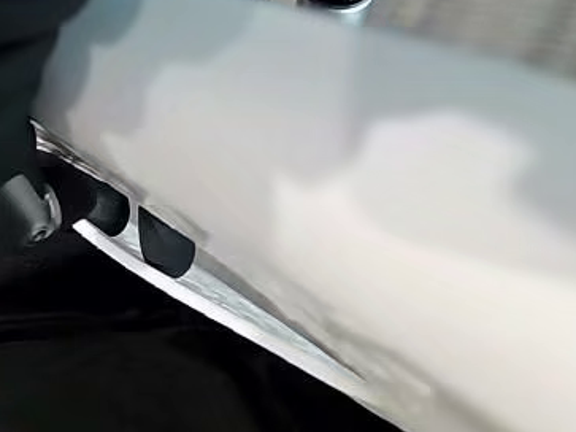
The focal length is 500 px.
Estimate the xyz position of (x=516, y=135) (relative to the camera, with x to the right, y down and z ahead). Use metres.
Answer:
(0.021, -0.008, 0.054)

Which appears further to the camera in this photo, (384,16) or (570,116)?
(384,16)

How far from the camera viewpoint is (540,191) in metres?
0.054

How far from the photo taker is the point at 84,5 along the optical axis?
2.42 inches

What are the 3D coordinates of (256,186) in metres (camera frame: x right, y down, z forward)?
(-0.004, -0.004, 0.064)

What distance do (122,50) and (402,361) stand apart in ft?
0.175

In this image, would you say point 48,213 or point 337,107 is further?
point 48,213

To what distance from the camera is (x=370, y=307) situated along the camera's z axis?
2.50 inches

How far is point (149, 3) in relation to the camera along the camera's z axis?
0.060 m

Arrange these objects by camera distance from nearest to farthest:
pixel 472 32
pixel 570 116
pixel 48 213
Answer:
pixel 570 116, pixel 48 213, pixel 472 32

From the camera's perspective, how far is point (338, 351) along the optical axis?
8.0 centimetres

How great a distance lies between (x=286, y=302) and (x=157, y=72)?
38mm

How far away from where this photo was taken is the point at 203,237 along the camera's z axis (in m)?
0.075

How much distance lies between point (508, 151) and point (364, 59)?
1.7cm

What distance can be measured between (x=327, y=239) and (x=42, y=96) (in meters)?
0.046

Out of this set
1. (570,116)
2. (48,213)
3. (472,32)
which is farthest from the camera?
(472,32)

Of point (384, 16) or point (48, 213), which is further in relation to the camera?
point (384, 16)

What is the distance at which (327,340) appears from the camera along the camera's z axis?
3.09 inches

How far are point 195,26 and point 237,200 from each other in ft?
0.073

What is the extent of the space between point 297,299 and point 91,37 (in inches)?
1.79

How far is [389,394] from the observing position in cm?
8.3

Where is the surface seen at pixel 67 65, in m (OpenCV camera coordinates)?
(-0.030, -0.021, 0.065)

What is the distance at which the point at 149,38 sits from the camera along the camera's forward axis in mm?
62
